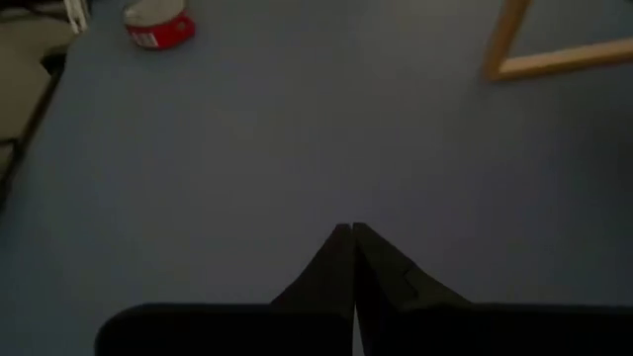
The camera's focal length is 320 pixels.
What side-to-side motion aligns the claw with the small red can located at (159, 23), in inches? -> 8.0 in left
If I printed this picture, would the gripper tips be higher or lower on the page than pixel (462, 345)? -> higher
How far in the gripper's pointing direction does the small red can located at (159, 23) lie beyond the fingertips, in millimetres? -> 330 mm
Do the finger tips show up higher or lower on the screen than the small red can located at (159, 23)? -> lower
